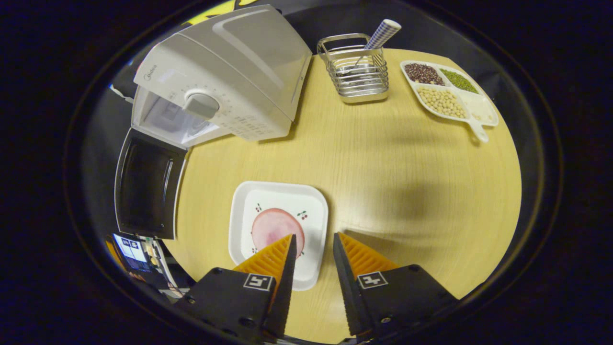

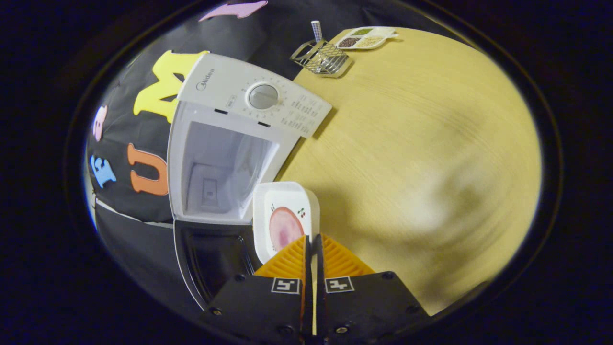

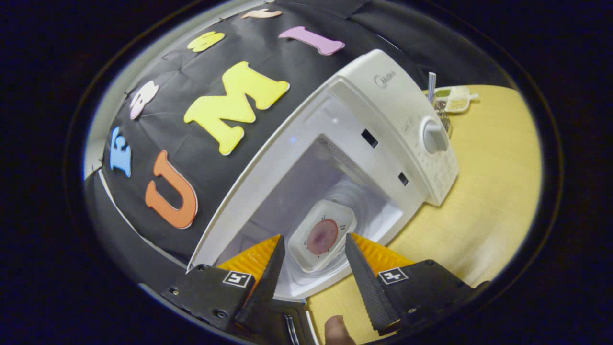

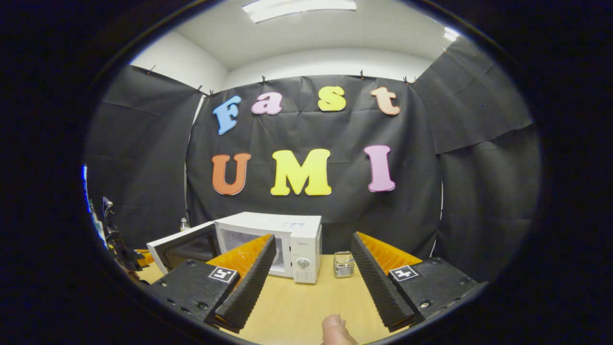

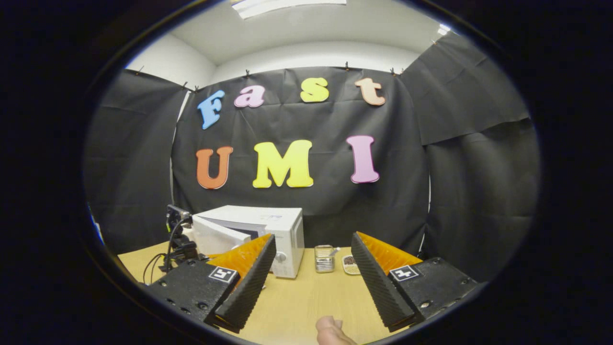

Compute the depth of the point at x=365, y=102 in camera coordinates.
31.3in
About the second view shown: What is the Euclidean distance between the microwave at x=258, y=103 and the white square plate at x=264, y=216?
7.9in
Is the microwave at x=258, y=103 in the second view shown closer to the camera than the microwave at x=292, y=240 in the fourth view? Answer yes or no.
Yes
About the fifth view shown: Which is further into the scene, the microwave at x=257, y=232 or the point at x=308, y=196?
The point at x=308, y=196
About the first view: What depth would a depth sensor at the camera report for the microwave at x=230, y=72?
4.0in
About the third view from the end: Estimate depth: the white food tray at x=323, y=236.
11.0in
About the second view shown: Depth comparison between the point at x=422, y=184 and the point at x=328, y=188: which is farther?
The point at x=328, y=188
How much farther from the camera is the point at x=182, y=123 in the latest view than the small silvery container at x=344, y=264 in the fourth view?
11.8in
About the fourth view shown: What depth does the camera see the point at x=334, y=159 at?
32.9in
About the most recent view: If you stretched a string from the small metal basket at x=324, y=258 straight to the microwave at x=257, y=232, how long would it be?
11.2in
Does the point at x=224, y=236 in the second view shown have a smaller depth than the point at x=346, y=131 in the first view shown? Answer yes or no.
No
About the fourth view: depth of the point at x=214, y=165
35.2in
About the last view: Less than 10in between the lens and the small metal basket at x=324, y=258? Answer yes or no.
No
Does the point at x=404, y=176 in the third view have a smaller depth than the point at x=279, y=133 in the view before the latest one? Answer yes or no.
Yes
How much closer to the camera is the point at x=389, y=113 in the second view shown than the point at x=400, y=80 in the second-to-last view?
25.5in
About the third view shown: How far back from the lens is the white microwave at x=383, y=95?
4.2in
